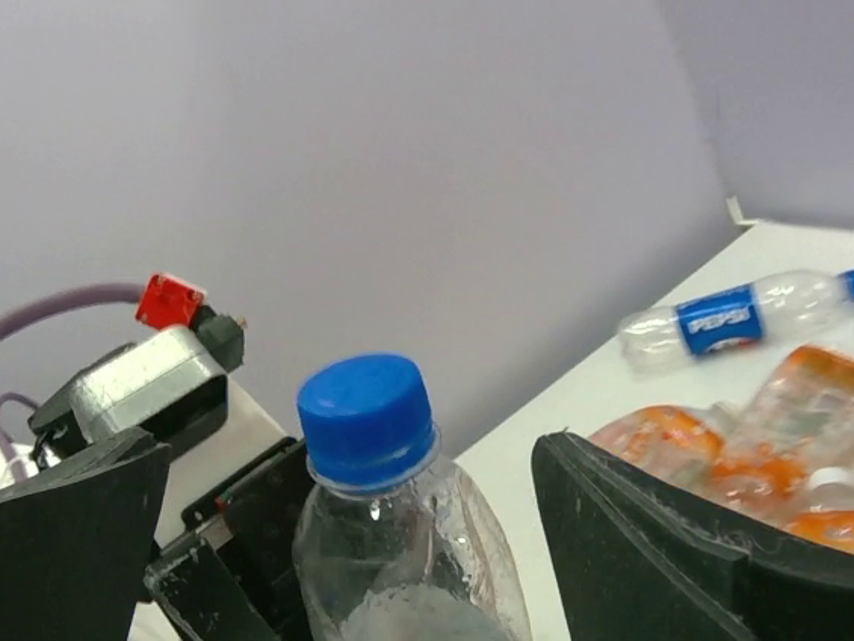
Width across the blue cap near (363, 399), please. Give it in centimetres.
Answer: 2.9 cm
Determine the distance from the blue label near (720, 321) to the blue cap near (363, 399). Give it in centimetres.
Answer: About 64.6 cm.
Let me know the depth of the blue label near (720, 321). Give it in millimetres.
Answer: I'd estimate 670 mm.
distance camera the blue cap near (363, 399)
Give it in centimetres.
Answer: I'd estimate 14.1 cm.
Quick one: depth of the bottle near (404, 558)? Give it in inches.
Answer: It's 6.0 in away.
